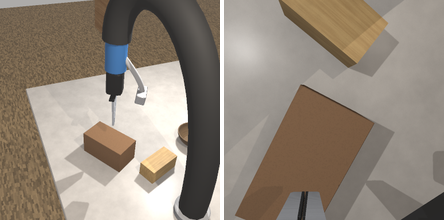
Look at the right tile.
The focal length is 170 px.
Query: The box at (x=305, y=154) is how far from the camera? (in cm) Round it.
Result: Roughly 16 centimeters.
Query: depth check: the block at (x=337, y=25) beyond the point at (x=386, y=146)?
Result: no
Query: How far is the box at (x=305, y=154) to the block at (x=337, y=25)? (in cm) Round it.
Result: That's roughly 13 centimeters.
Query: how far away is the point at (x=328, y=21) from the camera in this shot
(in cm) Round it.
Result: It's 17 centimeters away.
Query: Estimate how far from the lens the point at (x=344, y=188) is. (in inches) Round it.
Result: It's roughly 10 inches from the lens.
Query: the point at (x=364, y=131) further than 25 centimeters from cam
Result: no
